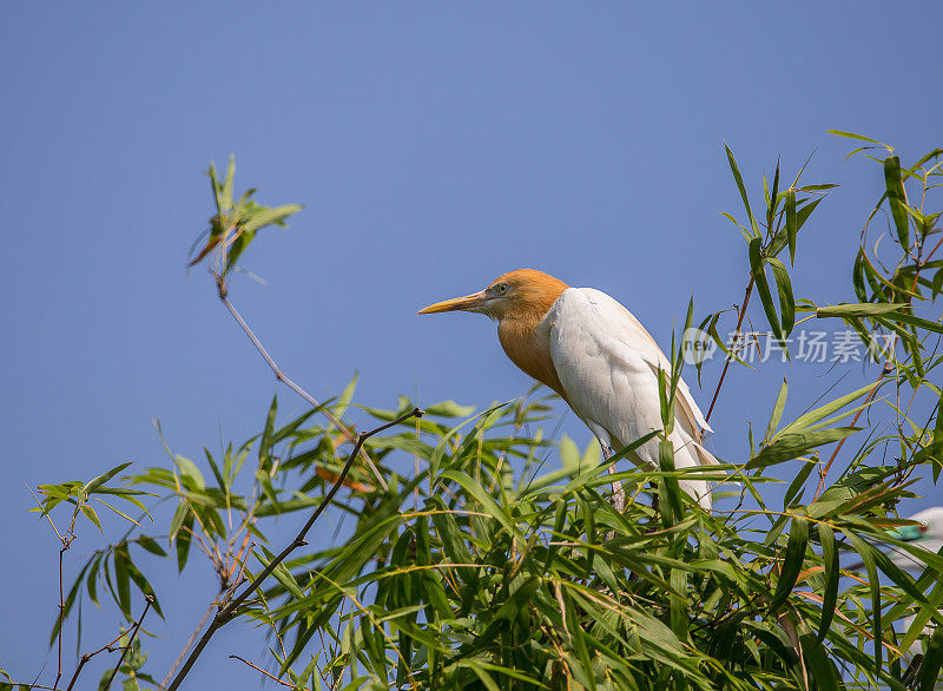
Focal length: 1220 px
Query: Please compute the straight-line distance between the green leaf at <875, 592> and the thin twig at <283, 554>. Write numbers in words.
Result: two feet
Query: Tell me how far into the scene the green leaf at <875, 592> sits, measured from the camera. Write numbers in words.
Result: four feet
